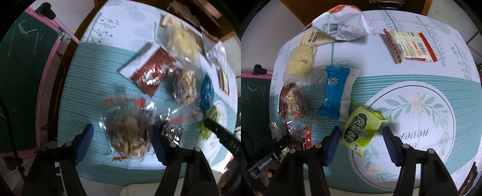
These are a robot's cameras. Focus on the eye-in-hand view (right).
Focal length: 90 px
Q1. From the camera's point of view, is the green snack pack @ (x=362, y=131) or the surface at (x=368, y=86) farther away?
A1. the surface at (x=368, y=86)

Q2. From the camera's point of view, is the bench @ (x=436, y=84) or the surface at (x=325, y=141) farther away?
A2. the bench @ (x=436, y=84)

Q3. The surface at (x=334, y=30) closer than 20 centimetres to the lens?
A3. yes

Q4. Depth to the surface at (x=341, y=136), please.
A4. approximately 11.5 centimetres

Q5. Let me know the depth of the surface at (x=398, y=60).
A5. approximately 12.2 centimetres

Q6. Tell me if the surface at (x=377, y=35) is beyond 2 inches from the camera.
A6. yes

